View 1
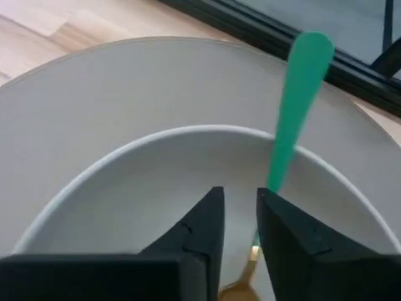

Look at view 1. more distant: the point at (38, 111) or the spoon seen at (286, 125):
the point at (38, 111)
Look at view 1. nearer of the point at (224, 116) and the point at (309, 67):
the point at (309, 67)
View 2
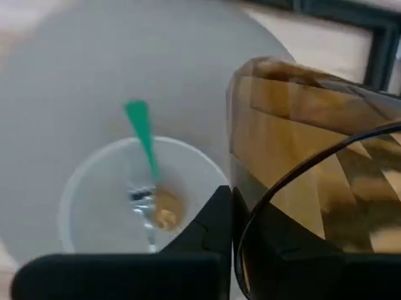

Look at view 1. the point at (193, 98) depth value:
0.215 m
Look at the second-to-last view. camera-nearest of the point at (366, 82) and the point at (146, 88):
the point at (146, 88)
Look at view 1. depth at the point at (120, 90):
0.206 m
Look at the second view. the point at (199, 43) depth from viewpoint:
0.286 m
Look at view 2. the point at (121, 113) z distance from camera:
0.288 m
